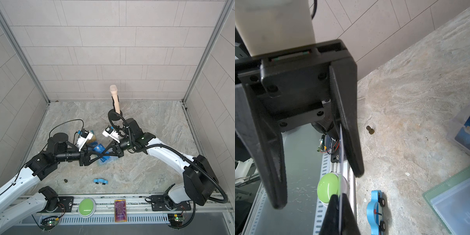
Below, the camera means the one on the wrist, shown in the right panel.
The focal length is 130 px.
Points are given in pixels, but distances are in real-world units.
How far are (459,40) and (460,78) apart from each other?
13.2 cm

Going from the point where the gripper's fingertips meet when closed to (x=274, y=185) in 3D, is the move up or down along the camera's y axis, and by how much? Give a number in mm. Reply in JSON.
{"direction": "up", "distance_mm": 20}

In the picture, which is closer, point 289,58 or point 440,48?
point 289,58

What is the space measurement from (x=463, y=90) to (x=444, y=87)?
0.120 feet

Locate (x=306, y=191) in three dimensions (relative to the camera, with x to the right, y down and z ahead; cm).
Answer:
(-15.5, 23.3, 41.0)

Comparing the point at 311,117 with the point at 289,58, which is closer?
the point at 289,58

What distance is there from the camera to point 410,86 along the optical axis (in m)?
0.415

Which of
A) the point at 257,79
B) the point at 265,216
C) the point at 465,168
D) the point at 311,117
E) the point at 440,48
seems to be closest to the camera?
the point at 257,79

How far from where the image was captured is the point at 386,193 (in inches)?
11.27

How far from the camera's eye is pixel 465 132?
0.836ft

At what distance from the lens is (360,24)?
0.528 metres

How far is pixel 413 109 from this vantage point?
1.205 feet

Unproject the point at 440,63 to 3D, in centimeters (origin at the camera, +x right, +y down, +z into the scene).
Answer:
(23.3, -13.6, 40.4)

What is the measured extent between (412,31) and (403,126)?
0.392 m

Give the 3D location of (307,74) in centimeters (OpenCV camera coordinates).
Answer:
(-3.5, -3.0, 9.8)

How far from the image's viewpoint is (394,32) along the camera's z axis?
0.553m

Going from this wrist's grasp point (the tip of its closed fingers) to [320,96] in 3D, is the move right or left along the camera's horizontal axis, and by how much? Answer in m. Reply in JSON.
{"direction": "left", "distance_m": 0.019}

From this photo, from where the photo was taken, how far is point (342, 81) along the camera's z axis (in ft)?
0.313

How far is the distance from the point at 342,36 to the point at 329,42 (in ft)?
1.640

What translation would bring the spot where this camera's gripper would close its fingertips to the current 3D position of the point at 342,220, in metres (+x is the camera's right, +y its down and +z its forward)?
(0.008, -0.009, -0.027)

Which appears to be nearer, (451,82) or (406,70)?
(451,82)

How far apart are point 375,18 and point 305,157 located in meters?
0.561

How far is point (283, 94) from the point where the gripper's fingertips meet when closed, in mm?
87

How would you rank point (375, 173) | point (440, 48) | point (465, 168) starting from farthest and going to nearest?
1. point (440, 48)
2. point (375, 173)
3. point (465, 168)

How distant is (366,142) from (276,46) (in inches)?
13.15

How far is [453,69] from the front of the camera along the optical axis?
369 millimetres

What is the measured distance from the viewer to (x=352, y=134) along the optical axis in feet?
0.293
